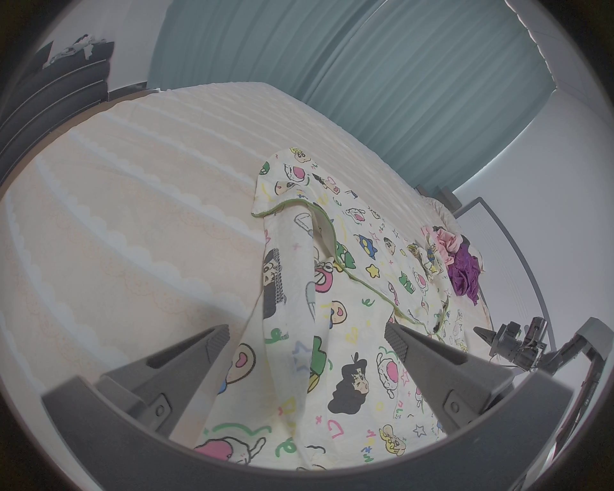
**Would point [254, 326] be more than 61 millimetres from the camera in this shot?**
yes

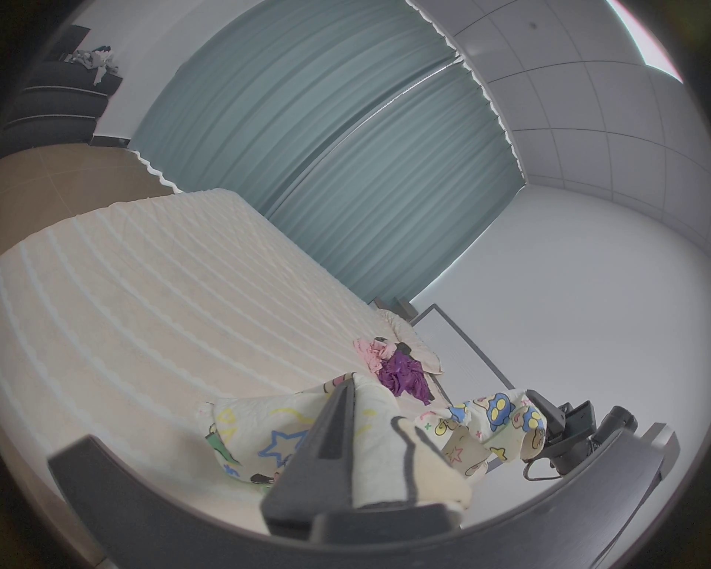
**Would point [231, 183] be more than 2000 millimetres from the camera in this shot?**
no

